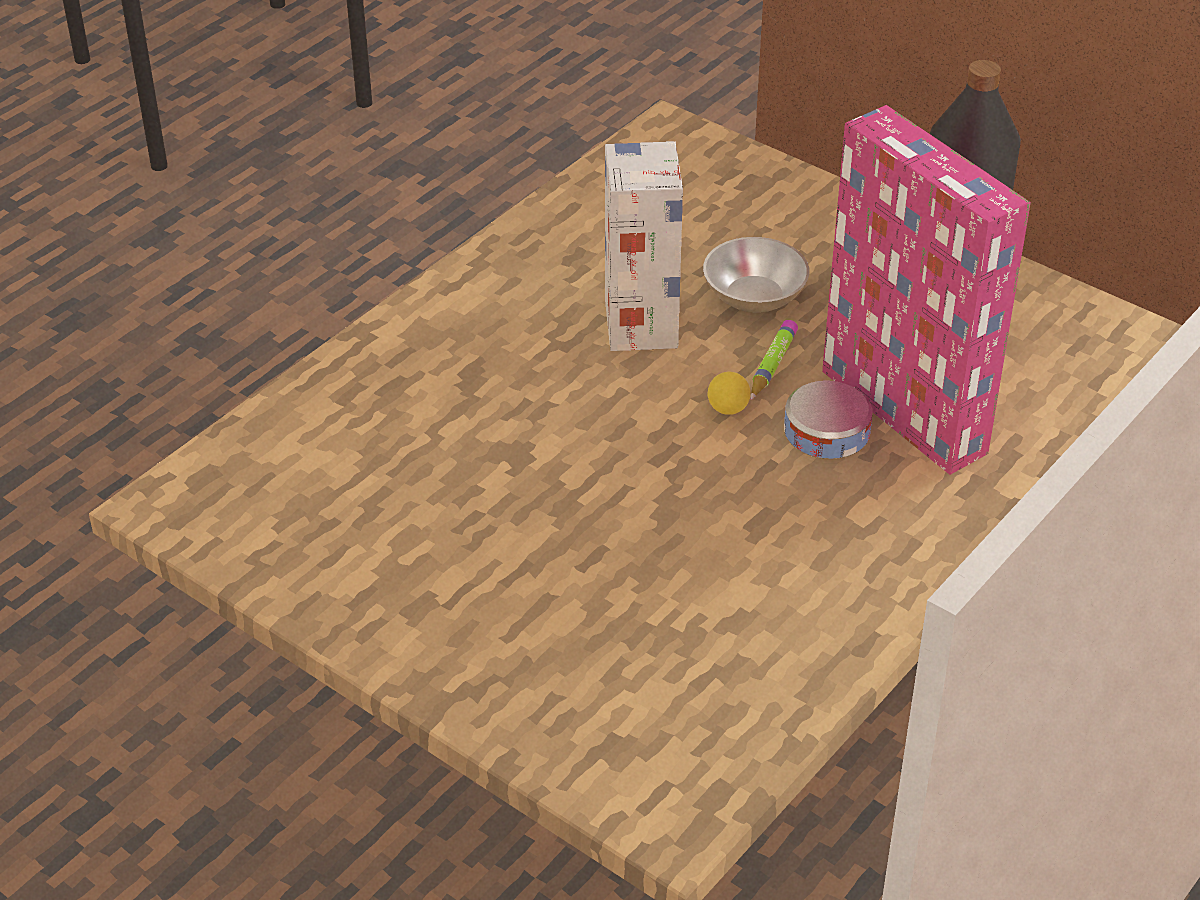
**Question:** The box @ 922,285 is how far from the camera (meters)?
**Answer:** 1.95

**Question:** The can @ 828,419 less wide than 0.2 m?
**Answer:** yes

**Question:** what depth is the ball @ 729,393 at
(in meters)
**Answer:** 2.08

